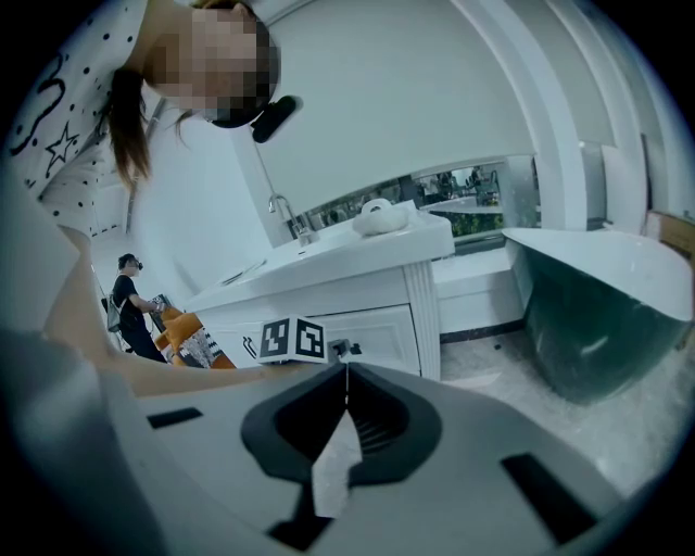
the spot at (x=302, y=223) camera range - 103.0 cm
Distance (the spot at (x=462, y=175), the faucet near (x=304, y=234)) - 130.7 cm
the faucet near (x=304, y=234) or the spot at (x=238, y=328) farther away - the faucet near (x=304, y=234)
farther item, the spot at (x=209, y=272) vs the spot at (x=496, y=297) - the spot at (x=209, y=272)
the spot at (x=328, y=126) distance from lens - 68.9 cm
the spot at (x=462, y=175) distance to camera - 104.8 cm
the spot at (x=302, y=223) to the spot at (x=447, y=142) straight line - 95.0 cm
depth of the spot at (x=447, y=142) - 59.9 cm
